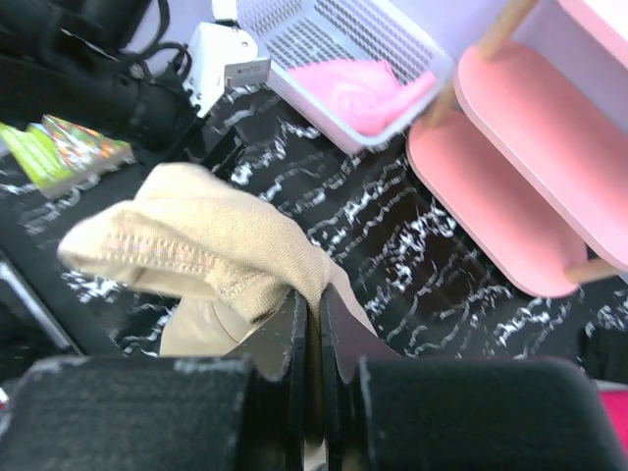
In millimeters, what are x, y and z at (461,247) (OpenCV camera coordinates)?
(245, 14, 655)

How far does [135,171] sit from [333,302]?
1.838ft

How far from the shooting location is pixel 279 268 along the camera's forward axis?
0.130 metres

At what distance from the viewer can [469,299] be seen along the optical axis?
2.055ft

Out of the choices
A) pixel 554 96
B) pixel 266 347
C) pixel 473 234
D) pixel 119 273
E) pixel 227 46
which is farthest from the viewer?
pixel 473 234

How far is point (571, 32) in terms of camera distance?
0.516 m

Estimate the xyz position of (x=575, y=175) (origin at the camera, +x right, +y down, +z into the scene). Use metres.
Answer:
(0.338, -0.085, 0.500)

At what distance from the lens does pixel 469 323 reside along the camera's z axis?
612mm

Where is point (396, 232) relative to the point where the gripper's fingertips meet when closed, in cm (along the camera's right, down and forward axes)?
(13.3, -3.2, 49.0)

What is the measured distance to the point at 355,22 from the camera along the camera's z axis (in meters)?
0.720

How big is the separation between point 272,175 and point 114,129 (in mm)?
348

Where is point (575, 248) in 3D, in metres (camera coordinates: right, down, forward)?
(0.449, 0.016, 0.663)

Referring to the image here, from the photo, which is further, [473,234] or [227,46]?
[473,234]

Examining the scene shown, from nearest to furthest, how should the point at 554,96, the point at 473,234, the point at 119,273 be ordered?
the point at 119,273 → the point at 554,96 → the point at 473,234

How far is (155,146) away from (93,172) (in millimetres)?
311

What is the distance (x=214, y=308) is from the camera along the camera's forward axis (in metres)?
0.156

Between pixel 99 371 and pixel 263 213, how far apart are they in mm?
108

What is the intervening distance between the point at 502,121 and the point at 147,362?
564mm

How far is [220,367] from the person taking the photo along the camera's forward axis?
0.111 ft

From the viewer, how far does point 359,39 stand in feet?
2.422

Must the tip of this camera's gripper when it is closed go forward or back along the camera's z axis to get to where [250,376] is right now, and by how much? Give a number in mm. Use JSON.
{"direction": "back", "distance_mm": 113}

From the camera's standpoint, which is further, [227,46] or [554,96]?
[554,96]

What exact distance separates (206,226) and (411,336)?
510 mm

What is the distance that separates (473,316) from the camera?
618 mm

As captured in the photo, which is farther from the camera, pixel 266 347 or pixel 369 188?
pixel 369 188

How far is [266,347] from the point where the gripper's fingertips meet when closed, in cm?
6.7

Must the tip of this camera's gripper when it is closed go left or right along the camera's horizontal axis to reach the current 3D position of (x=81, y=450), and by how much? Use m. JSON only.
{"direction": "left", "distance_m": 0.017}
